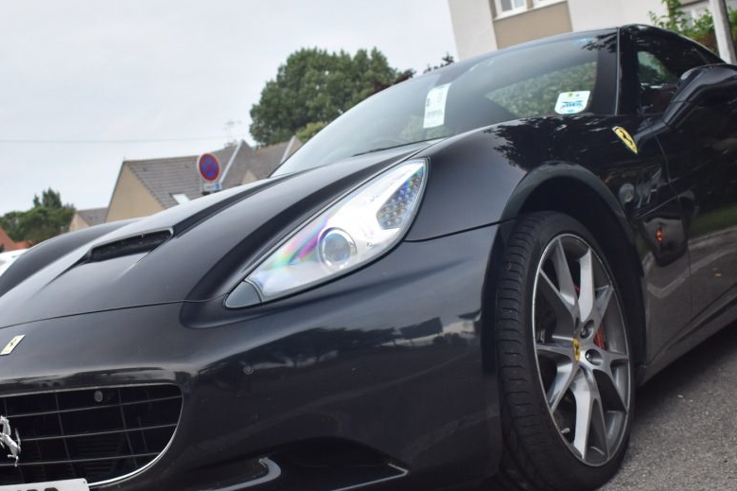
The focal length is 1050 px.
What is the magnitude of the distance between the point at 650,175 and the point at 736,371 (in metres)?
0.94

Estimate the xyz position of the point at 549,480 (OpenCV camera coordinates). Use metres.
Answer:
(0.44, 0.58, 2.58)

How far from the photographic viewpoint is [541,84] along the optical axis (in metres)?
3.62

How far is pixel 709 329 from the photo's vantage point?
3.61m

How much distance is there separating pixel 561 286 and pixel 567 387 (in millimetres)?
272

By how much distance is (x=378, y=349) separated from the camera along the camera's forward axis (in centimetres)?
232

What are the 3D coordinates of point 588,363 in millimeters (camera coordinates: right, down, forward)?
(588, 316, 2807)

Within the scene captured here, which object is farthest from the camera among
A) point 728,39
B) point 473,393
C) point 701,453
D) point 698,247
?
point 728,39

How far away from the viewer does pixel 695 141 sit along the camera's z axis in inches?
144

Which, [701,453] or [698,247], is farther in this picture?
[698,247]

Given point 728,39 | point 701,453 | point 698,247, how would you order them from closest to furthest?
point 701,453, point 698,247, point 728,39

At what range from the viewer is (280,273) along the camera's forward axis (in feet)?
8.05

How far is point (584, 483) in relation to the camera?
8.64 ft

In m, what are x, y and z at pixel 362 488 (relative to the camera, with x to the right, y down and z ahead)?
(-0.01, 0.54, 2.31)

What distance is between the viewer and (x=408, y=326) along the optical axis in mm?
2357

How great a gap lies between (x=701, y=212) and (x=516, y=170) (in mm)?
1077

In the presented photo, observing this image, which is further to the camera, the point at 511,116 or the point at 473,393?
the point at 511,116

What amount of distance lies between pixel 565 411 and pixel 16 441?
1381 mm

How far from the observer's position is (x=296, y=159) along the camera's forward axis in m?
4.01

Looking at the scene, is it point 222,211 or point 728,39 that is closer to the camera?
point 222,211

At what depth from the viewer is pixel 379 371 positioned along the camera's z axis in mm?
2312

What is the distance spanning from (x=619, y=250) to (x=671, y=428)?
1.90ft

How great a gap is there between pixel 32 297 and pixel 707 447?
1916 mm
